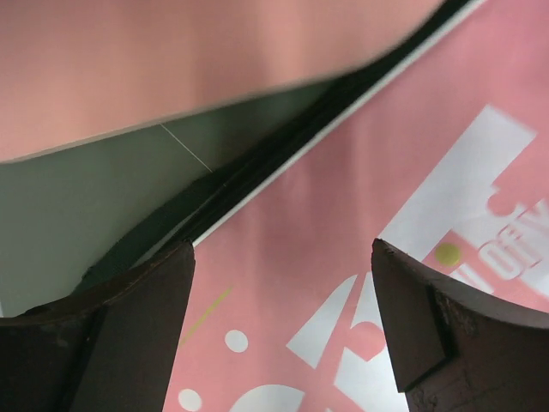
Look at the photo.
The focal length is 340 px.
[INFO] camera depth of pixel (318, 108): 177 mm
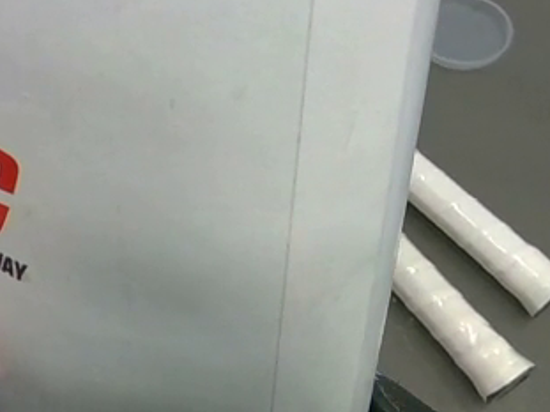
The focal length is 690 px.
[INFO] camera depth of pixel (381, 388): 121 mm
